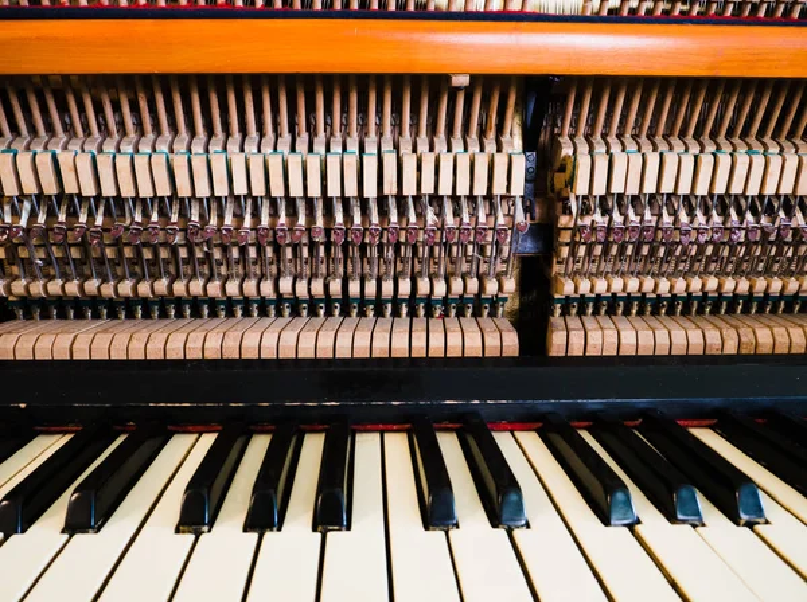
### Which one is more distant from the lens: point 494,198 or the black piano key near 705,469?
point 494,198

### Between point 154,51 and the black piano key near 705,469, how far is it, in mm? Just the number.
320

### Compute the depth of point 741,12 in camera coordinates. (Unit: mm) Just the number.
392

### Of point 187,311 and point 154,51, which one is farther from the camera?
point 187,311

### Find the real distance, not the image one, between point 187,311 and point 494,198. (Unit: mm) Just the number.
194

